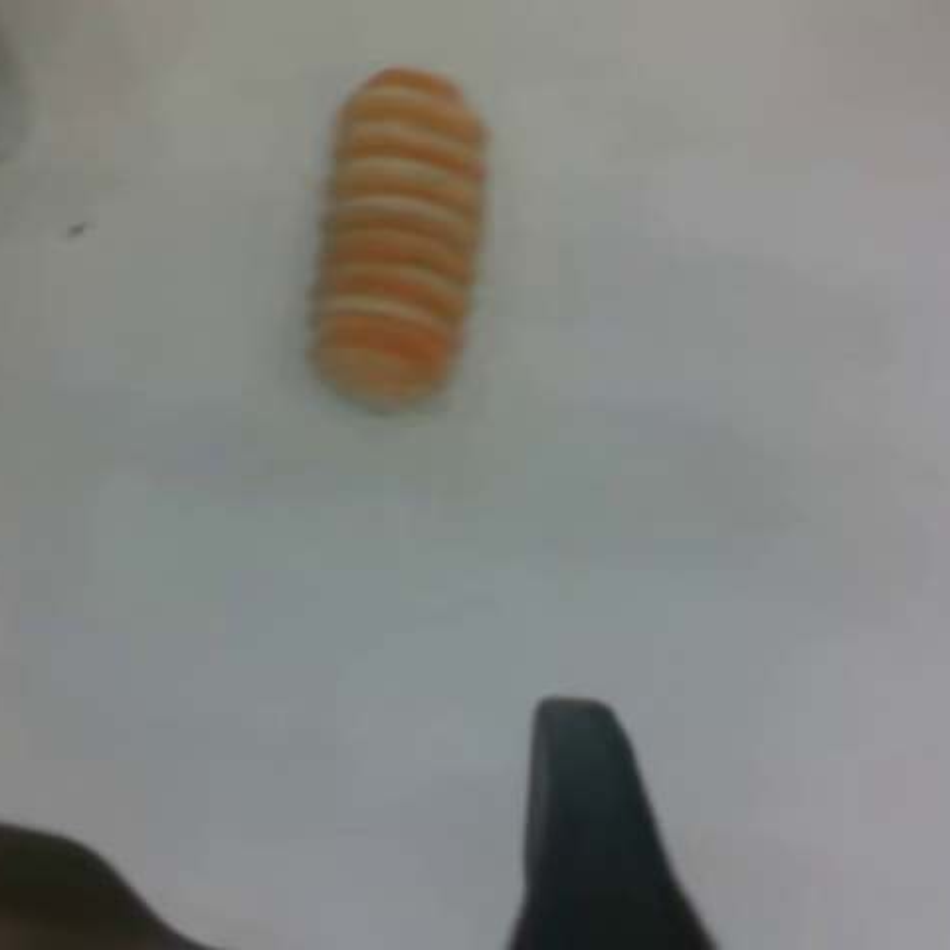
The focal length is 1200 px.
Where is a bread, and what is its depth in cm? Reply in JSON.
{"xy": [394, 236], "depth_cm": 46.0}
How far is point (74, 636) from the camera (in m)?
0.447
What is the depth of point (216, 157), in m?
0.532
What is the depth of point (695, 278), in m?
0.493
